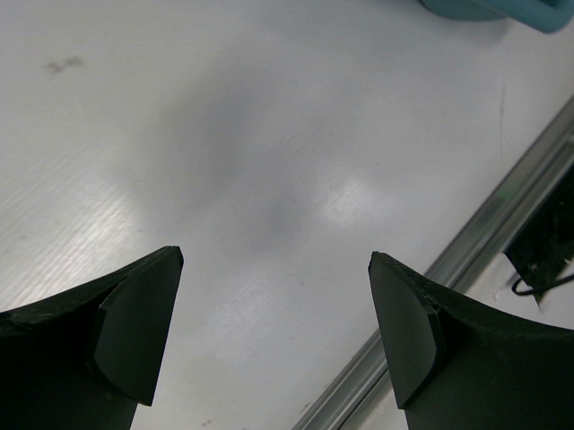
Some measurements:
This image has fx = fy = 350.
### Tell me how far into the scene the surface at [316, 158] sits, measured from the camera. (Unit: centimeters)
approx. 34 cm

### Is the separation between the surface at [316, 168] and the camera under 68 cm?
yes

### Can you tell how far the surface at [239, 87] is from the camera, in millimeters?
approx. 310 mm

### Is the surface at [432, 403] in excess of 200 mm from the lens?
no

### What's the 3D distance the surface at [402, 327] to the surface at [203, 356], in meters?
approx. 0.27 m

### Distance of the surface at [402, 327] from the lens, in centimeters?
approx. 10 cm

